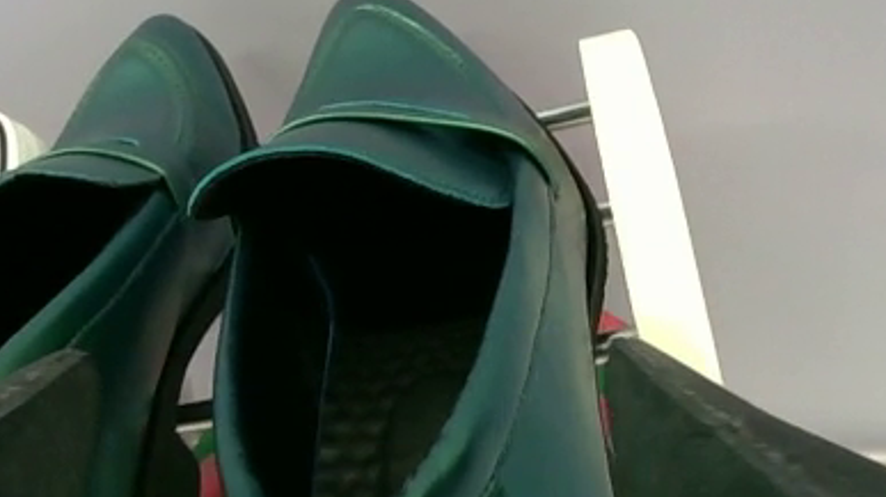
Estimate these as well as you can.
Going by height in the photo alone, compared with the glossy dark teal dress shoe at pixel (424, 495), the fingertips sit higher.
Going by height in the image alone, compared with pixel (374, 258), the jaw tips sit lower.
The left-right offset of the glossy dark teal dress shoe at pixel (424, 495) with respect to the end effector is 12 millimeters to the right.
